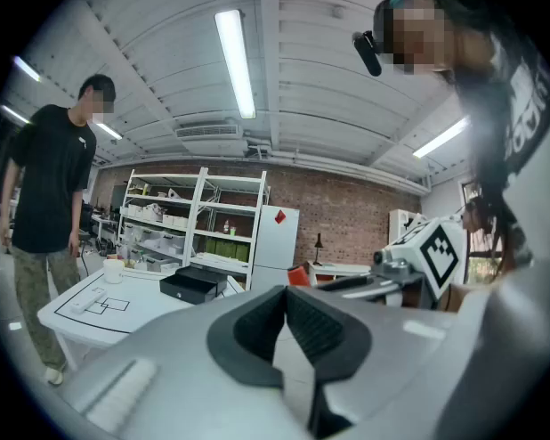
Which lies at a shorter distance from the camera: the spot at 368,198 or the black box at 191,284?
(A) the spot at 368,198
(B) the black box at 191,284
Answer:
(B)
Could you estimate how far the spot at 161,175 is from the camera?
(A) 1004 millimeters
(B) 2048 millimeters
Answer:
(B)
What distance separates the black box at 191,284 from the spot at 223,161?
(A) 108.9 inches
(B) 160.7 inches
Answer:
(A)
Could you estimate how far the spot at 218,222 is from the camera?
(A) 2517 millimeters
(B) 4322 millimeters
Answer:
(A)
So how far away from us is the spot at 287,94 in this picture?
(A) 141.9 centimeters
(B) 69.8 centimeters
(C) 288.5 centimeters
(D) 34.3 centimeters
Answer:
(A)
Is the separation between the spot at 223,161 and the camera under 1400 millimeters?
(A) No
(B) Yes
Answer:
(A)
